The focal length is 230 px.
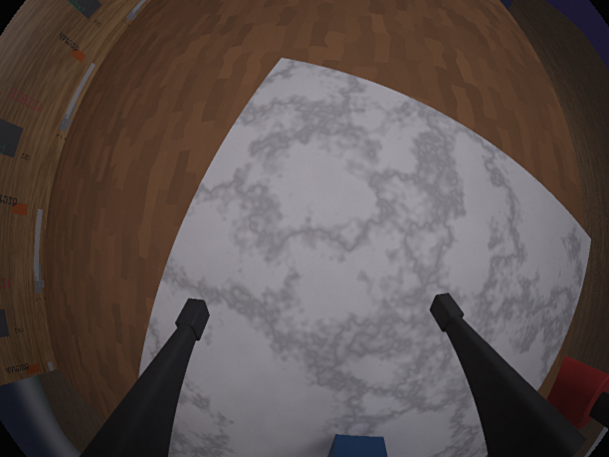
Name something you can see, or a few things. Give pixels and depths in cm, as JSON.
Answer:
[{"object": "cube", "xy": [357, 452], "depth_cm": 9.3}]

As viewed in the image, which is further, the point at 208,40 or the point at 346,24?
the point at 208,40

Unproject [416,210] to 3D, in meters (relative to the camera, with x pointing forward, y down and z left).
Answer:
(0.123, -0.011, -0.067)

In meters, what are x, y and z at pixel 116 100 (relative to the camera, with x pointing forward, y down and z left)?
(0.183, -0.163, 0.240)

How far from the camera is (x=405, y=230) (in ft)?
0.40

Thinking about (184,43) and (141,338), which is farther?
(184,43)

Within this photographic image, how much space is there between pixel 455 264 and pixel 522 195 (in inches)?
3.32

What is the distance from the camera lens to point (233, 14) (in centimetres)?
16.8

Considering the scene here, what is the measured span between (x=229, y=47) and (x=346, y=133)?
0.15m

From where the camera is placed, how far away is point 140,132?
164 mm

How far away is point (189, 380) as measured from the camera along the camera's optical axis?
13.3 centimetres

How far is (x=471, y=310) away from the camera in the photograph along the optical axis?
4.37 inches

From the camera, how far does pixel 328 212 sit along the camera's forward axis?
0.428ft

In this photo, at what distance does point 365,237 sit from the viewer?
12.6cm

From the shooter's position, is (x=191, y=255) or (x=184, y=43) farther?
(x=184, y=43)

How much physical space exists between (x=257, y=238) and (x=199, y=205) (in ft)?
0.16

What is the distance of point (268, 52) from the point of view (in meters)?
0.15

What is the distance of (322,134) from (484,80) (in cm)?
16.3
